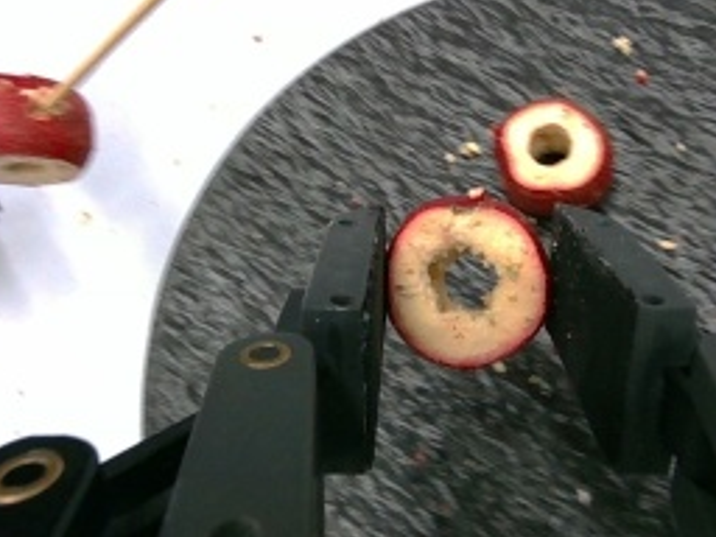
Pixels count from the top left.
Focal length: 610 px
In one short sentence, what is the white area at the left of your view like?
It is a plain, pale surface with a few small crumbs scattered on it.
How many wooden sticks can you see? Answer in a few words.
Just one stick.
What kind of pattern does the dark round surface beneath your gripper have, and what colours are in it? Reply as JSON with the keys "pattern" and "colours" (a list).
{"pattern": "streaky, mottled", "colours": ["black", "grey"]}
How about the cored red fruit slice located at (440, 323), does it exceed 1 centimetre across? Return a boolean.
True
